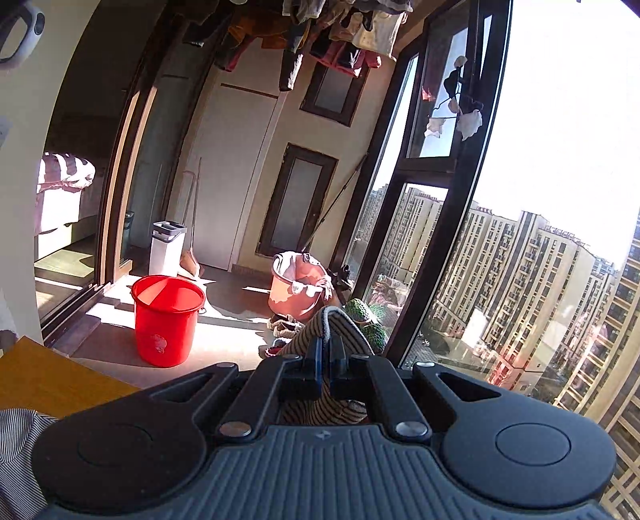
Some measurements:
Compute the depth of the pink bucket located at 298,284 in camera coordinates. (in meters)
1.90 m.
How far into the scene is the red bucket located at 166,320, counting from the camera (meters)?
1.06 m.
Work out how far the white bin located at 167,248 is from the camera's viewpoint. (in meters)
1.78 m.
3 m — is pixel 438,202 closer than that to the camera?
Yep.
From the viewpoint of this shot, is pixel 112,342 under 1.7 m away?
Yep.
Please tell me the depth of pixel 250,253 as seen from the camera. (in meters)
2.52 m.
Work out whether pixel 373,155 or pixel 411,191 is the more distant one.
Pixel 373,155.
Distance of pixel 383,145 from the lens (meters)?
2.30 m.
